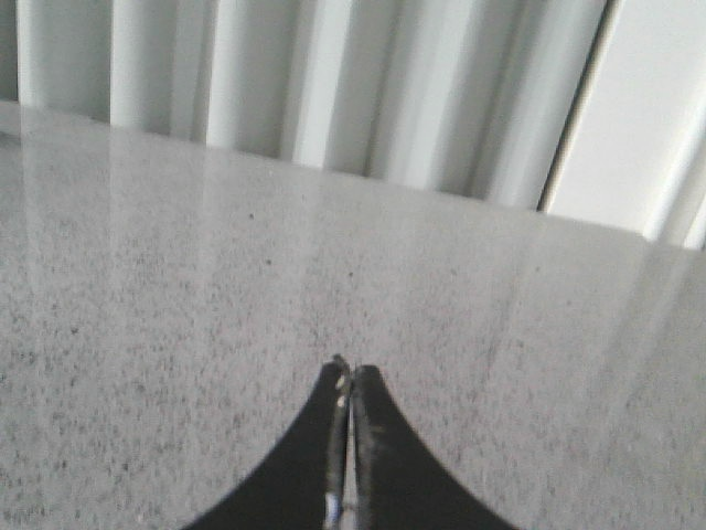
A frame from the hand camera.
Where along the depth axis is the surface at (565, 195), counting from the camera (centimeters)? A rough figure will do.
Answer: About 65cm
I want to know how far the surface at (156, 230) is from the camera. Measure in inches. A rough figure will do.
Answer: About 16in
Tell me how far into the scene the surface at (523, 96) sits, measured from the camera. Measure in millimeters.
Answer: About 634mm
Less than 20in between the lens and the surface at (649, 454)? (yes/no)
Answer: Yes
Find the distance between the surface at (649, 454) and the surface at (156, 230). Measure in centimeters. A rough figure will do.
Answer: About 35cm
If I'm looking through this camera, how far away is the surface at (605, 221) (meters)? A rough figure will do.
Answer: About 0.64m
